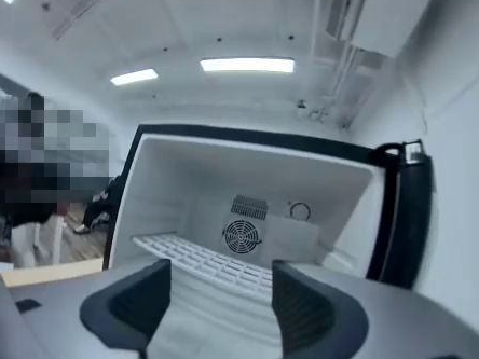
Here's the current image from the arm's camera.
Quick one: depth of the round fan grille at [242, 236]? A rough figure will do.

~37 centimetres

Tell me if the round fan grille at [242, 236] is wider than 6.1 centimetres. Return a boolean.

true

